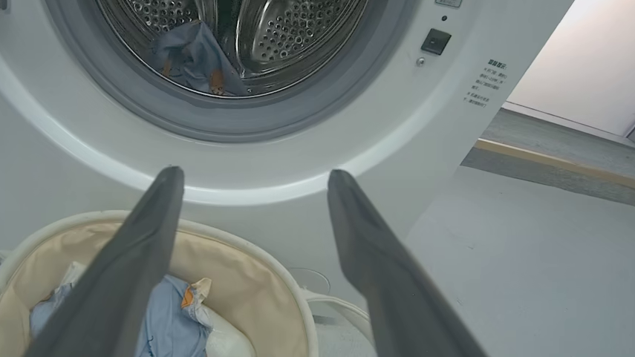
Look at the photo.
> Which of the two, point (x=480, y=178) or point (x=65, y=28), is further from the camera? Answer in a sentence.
My answer is point (x=480, y=178).
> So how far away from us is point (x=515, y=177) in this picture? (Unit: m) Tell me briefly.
1.43m or so.
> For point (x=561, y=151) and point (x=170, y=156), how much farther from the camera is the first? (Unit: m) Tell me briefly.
By about 1.04m.
